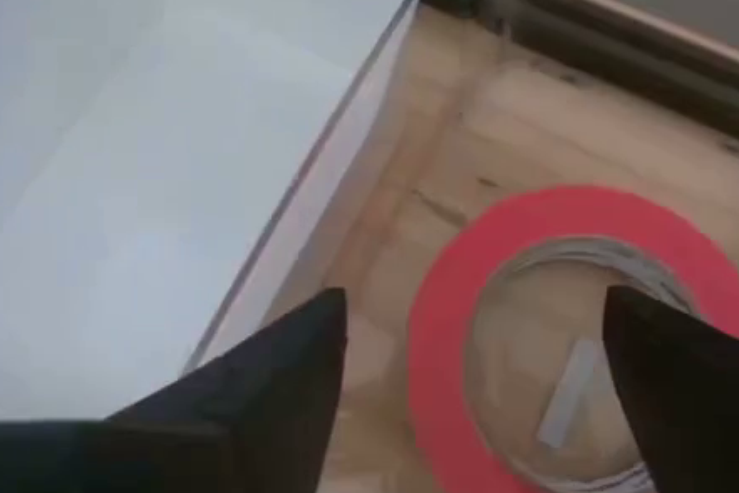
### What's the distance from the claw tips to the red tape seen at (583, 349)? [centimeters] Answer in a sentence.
Right now, the red tape seen at (583, 349) is 9.8cm from the gripper tips.

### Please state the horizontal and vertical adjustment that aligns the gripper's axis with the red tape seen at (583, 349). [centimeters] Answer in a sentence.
Aligning the claw with the red tape seen at (583, 349) in gripper coordinates takes 4.4cm right and 5.6cm down.

